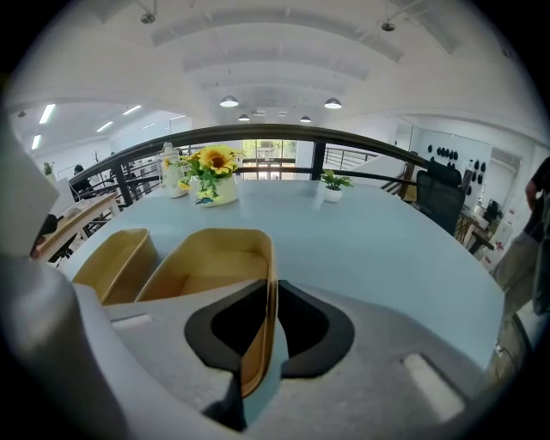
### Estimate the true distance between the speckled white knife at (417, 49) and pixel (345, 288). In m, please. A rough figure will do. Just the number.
not found

### What's the camera's distance to pixel (170, 138)? In m, please. A rough figure will do. Just the number.
0.54

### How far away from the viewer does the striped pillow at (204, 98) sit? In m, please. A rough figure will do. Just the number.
not visible

### Of pixel (255, 256) and the blue table at (388, 250), which has the smaller depth?
pixel (255, 256)

### How far into the scene is pixel (157, 273), counting from the camera? In m, please. A rough figure will do. Just the number.
0.12

